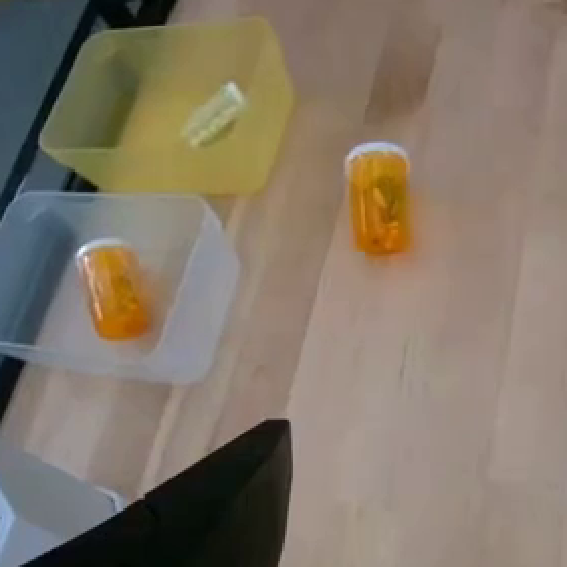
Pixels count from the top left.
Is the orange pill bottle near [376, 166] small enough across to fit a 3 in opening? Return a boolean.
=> True
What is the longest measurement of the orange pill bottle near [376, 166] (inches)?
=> 3.1 in
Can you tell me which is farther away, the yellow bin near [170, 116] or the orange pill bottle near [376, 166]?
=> The yellow bin
